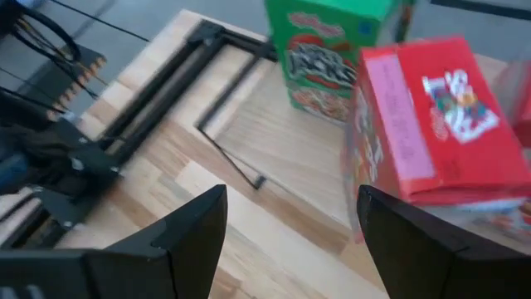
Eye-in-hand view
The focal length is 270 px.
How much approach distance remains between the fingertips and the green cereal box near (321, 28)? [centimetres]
7.6 centimetres
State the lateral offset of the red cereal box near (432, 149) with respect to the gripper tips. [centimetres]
Right: 4.9 centimetres
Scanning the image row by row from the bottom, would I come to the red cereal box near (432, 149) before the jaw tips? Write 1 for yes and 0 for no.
0
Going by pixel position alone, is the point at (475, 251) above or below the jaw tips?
Below
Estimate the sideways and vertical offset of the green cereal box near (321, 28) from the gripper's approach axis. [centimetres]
Right: 2.1 centimetres, up: 6.8 centimetres
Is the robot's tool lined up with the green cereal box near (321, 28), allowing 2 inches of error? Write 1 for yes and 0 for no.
0
